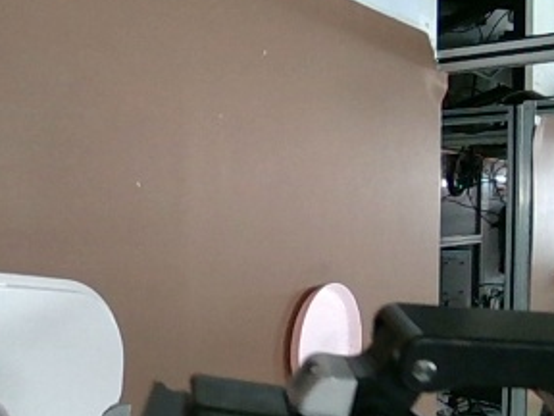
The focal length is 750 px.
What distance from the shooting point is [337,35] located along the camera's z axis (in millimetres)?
1126

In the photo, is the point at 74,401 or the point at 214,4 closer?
the point at 74,401

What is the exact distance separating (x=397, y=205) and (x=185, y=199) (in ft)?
1.844

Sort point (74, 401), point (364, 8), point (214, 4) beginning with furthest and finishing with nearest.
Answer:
point (364, 8)
point (214, 4)
point (74, 401)

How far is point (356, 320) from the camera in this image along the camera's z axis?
1146 millimetres

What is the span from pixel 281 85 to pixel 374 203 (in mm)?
314

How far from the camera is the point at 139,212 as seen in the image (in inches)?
29.97

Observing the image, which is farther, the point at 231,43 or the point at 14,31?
the point at 231,43

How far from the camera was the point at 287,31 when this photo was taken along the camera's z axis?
1.007 m

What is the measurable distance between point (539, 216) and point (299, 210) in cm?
125.9

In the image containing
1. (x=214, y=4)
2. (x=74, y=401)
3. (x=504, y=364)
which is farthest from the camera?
(x=214, y=4)

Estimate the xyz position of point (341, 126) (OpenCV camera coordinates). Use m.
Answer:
(0.091, -0.119, 1.132)

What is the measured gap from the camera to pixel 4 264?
0.617 meters

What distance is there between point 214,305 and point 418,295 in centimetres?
61.1

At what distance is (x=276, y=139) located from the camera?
0.982m

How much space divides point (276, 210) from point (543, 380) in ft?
2.484

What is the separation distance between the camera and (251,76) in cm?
93.6

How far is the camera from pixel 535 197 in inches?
81.07

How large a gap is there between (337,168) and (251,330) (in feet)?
1.017

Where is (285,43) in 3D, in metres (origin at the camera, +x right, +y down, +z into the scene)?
(0.008, -0.215, 1.006)

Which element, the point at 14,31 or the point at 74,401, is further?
the point at 14,31

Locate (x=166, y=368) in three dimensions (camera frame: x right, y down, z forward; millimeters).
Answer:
(-121, 175, 793)

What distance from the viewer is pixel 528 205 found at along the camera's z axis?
6.688 feet
